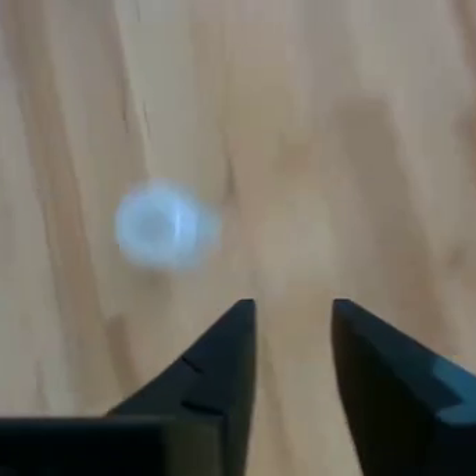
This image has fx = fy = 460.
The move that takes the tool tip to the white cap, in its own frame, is forty-nine millimetres left, two millimetres up and seventy-eight millimetres forward.
